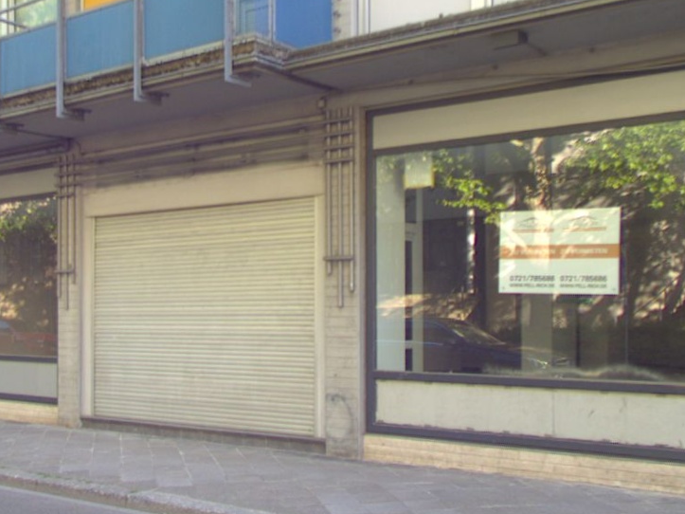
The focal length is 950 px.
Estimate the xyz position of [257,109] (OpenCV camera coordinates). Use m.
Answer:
(-0.92, -1.51, 10.06)

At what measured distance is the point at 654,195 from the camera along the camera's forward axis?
16728mm

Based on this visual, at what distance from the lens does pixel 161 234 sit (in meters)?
10.9

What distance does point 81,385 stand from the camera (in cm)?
1137

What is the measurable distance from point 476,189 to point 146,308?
633cm

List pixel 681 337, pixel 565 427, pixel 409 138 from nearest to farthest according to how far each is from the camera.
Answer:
pixel 565 427, pixel 409 138, pixel 681 337

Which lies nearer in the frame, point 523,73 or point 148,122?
point 523,73

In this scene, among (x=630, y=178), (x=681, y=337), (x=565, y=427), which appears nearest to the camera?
(x=565, y=427)

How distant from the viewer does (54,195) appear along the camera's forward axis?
11615mm

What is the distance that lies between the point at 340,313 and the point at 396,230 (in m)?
1.04

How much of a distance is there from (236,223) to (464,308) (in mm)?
10405

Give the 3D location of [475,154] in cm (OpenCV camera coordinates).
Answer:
(124, -96, 962)

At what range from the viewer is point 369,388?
9.42m

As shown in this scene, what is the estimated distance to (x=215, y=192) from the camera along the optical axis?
10.5m

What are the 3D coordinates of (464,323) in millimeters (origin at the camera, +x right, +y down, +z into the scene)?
(2403, 1335, 19917)

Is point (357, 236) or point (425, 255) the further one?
point (425, 255)

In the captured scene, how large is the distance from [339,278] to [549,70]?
263cm

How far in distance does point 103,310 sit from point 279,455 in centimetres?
317

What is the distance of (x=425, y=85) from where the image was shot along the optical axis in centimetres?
911

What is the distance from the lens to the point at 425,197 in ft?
37.2

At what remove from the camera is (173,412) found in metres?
10.7

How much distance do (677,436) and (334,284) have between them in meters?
3.27

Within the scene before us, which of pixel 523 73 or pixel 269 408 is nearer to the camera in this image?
pixel 523 73
